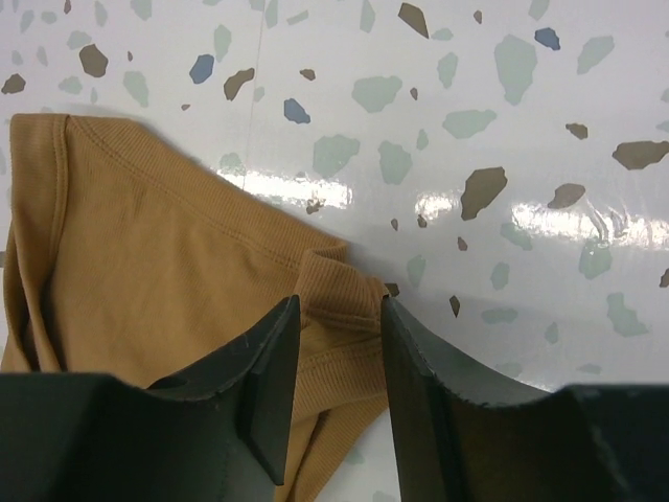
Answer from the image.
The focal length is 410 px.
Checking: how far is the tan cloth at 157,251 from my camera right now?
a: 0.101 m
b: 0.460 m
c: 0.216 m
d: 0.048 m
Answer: c
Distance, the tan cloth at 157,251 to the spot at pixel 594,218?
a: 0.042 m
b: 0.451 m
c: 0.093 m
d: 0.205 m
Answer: d
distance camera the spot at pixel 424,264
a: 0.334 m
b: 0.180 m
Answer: b
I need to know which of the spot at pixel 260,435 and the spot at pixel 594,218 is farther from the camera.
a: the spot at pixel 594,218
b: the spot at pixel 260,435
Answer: a
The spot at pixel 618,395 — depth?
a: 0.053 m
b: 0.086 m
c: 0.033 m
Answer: c
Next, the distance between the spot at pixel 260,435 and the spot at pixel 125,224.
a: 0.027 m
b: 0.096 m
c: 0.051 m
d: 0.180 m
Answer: d
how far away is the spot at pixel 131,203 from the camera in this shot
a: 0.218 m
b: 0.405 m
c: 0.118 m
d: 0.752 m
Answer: a
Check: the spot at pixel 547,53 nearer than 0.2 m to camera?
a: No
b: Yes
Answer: b
